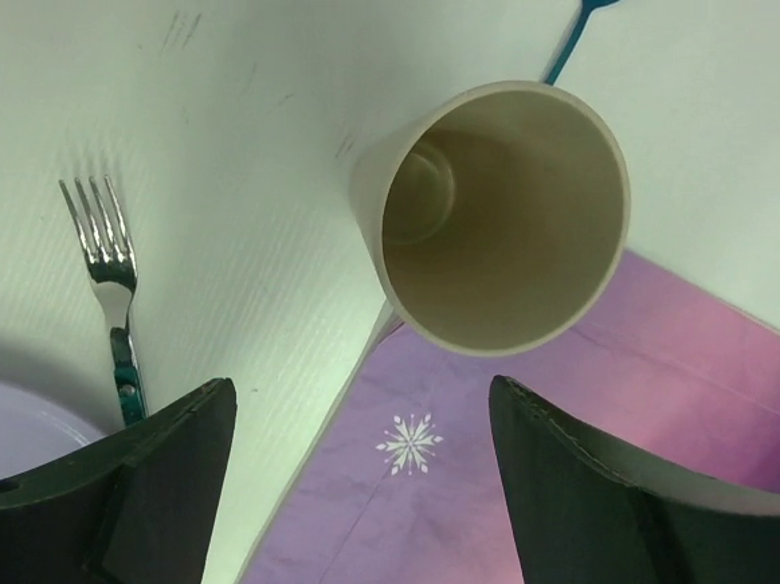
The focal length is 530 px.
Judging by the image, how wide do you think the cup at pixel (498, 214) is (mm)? About 84 millimeters.
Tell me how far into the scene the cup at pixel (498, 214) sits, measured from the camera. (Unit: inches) About 9.6 inches.
